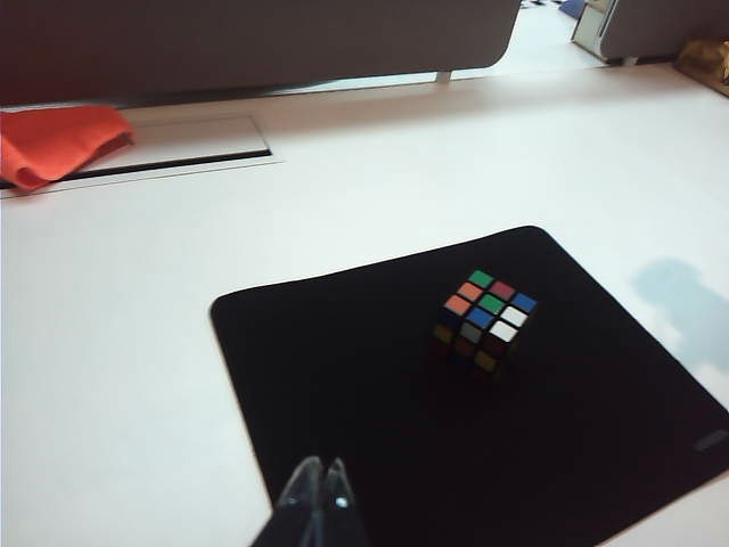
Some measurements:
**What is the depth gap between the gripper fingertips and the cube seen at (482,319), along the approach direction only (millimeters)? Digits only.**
260

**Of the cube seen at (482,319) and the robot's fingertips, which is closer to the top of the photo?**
the cube seen at (482,319)

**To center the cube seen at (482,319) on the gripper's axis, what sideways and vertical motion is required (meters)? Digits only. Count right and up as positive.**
(+0.088, -0.139)

